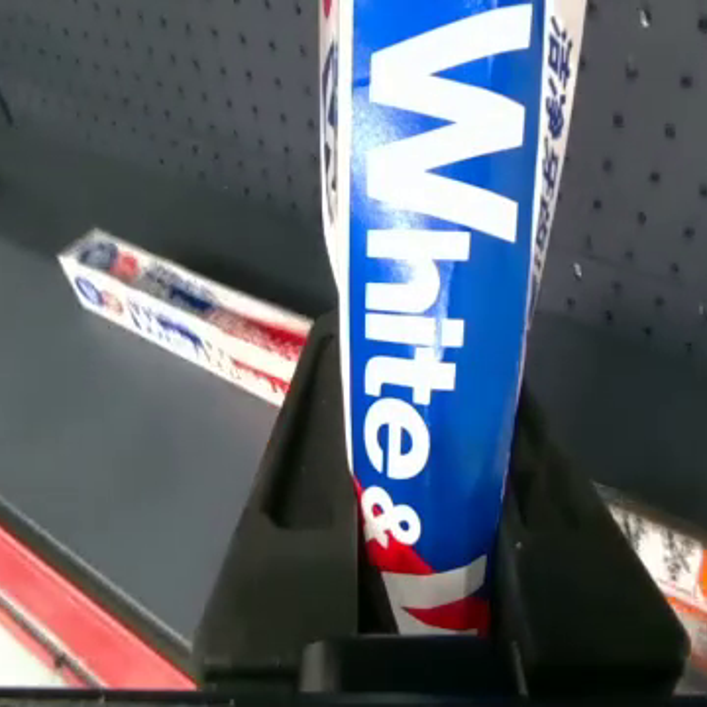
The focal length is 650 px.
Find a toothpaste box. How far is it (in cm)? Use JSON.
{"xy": [215, 325], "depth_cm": 35.6}
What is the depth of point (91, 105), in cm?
52.9
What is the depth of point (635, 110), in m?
0.30
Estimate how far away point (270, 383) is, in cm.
35.4
